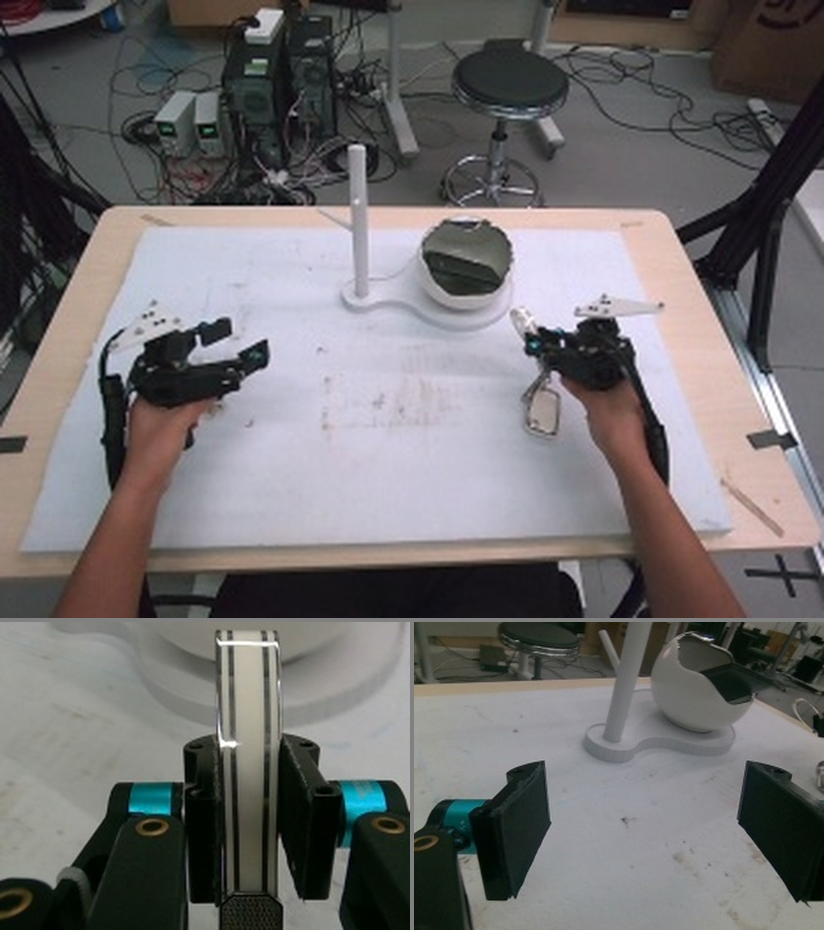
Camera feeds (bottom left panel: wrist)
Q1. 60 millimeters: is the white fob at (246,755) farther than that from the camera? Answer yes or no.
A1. Yes

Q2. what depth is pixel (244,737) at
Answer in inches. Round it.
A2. That's 4 inches.

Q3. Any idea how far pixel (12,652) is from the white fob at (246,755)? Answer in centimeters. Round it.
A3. roughly 26 centimeters

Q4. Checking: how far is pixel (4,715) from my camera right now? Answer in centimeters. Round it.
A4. Approximately 24 centimeters.

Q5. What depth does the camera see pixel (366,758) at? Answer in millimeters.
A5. That's 181 millimeters.

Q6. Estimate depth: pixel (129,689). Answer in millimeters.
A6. The camera is 240 millimeters from pixel (129,689).

